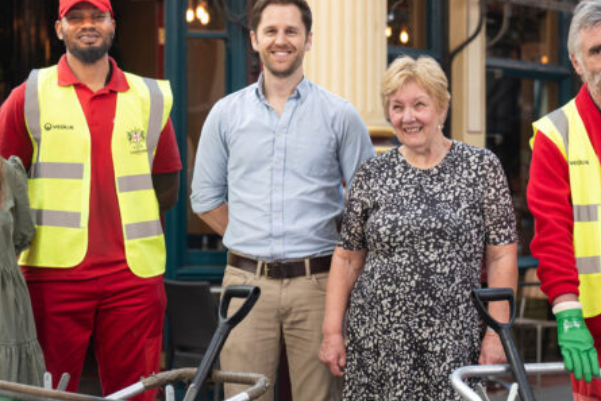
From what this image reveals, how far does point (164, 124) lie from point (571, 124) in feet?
5.58

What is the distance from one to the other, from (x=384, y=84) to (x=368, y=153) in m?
0.42

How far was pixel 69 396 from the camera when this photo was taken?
4.89 meters

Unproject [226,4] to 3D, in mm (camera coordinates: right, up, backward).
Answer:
(-483, 1274, -11524)

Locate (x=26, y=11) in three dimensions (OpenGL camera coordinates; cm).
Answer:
(-178, 123, -1148)

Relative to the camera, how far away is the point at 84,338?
20.4 feet

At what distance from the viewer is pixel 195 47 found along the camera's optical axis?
1162cm

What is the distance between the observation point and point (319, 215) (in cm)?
632

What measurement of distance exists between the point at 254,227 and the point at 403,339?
75 centimetres

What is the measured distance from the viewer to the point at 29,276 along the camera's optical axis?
620cm

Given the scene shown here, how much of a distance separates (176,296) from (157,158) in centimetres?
381

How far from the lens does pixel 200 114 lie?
11.6 meters

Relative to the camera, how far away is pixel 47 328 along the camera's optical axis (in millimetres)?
6200

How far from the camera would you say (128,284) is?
6.26 meters

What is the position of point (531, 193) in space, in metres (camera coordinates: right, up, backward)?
(0.72, 0.02, -5.51)

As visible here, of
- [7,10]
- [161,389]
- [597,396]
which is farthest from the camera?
[7,10]

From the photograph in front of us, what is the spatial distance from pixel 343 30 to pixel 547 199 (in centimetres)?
598

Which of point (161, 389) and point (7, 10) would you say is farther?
point (7, 10)

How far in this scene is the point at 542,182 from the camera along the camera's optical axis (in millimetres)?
5456

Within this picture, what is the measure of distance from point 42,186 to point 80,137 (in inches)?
8.7

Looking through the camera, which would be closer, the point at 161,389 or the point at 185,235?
the point at 161,389

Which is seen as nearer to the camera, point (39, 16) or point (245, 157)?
point (245, 157)

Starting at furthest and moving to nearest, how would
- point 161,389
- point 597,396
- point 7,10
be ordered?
point 7,10 > point 161,389 > point 597,396
